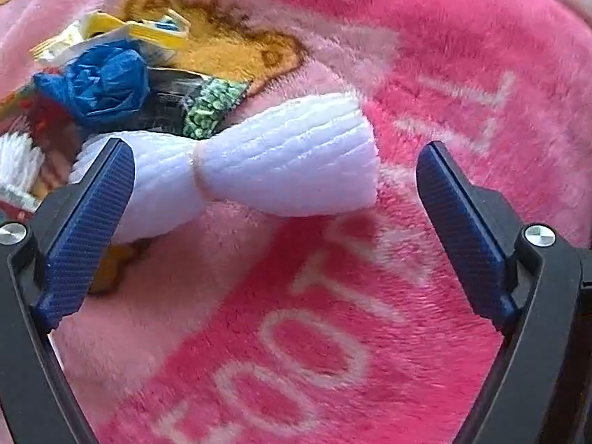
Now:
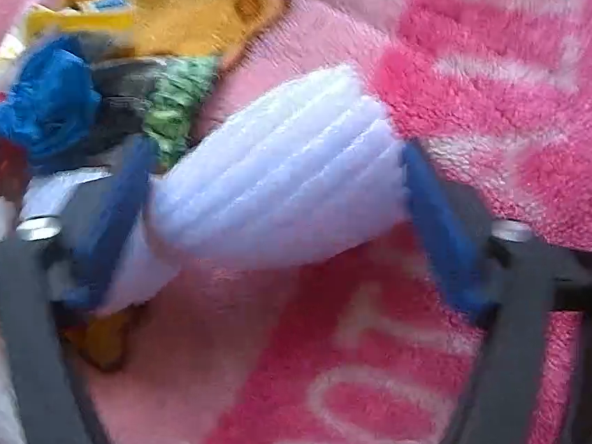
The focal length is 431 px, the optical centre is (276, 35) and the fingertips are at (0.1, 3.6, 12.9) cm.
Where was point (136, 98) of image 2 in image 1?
[183, 97]
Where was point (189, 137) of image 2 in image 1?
[215, 130]
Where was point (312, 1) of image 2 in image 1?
[319, 64]
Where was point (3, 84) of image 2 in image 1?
[59, 61]
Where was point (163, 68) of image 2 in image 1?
[205, 82]
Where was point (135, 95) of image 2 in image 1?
[181, 94]
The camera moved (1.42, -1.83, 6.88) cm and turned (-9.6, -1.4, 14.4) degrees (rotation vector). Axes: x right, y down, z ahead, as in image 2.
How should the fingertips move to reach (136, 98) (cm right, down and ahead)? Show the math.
Match in image 1: (183, 97)
Lens distortion: small
With the camera's turn undone = (183, 97) rotated by (9.6, 1.4, -14.4) degrees = (204, 44)
Disparity in x = 204 - 136 = 68 px
Pixels from centre = 204 - 276 = -72 px
Depth = (focal length * move right - pixels from centre * move ahead) / disparity = (431 * 1.42 - (-72) * 6.88) / 68 = (612.02 - (-495.36)) / 68 = 1107.38 / 68 = 16.3 cm
Right of the camera ≈ -5.6 cm
Down from the camera ≈ 2.5 cm
Offset = (right, down, depth) - fingertips = (-5.6, 2.5, 16.3) - (0.1, 3.6, 12.9) = (-5.7, -1.1, 3.4) cm
If I closed now, would that point be between the fingertips? no
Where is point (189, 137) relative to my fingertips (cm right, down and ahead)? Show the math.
Match in image 1: (215, 130)
Lens distortion: small
With the camera's turn undone = (215, 130) rotated by (9.6, 1.4, -14.4) degrees = (243, 67)
Disparity in y = 67 - 137 = -70 px
Pixels from centre = 67 - 35 = 32 px
Depth = (focal length * move down - pixels from centre * move ahead) / disparity = (431 * (-1.83) - 32 * 6.88) / (-70) = (-788.73 - 220.16) / (-70) = -1008.89 / (-70) = 14.4 cm
Right of the camera = (x - centre x) * depth / focal length = (189 - 276) * 14.4 / 431 = -2.9 cm
Down from the camera = (y - centre y) * depth / focal length = (137 - 35) * 14.4 / 431 = 3.4 cm
Offset = (right, down, depth) - fingertips = (-2.9, 3.4, 14.4) - (0.1, 3.6, 12.9) = (-3.0, -0.2, 1.5) cm
If I closed now, would that point be between the fingertips? maybe
